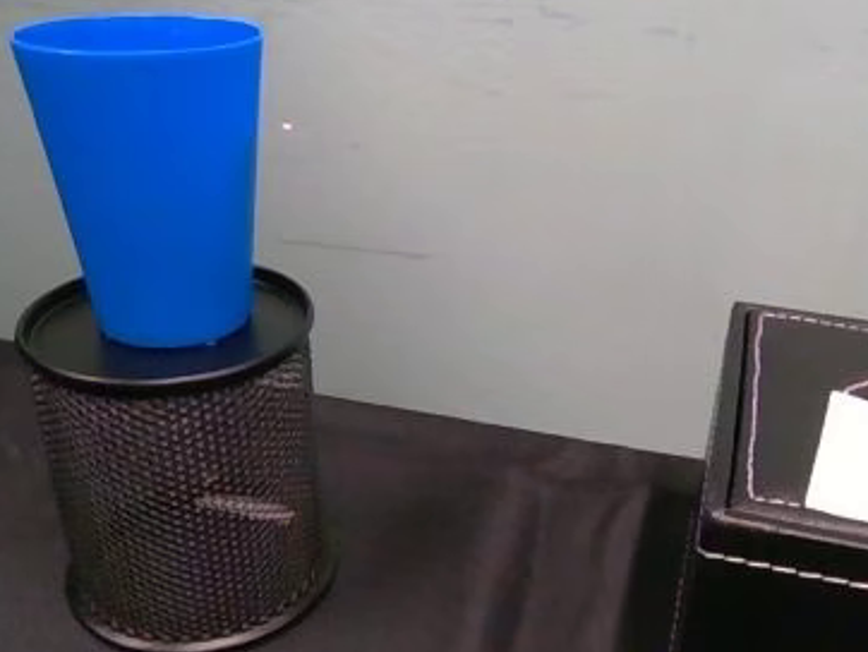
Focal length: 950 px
Looking at the picture, what's the actual width of the blue cup at (147, 99), in inches?
=> ~2.0 in
Where along the depth axis is the blue cup at (147, 99), counting from the camera, in inches?
=> ~8.7 in
The blue cup at (147, 99) length, in inches?
=> ~3.7 in
